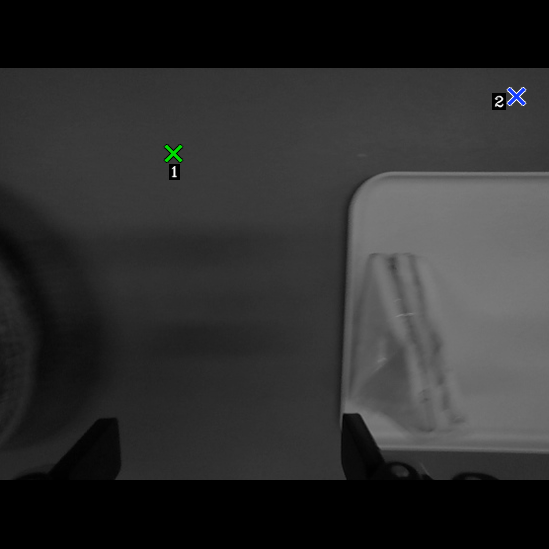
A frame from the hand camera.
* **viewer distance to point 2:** 308 mm.
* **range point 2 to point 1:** 287 mm.
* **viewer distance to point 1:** 339 mm.
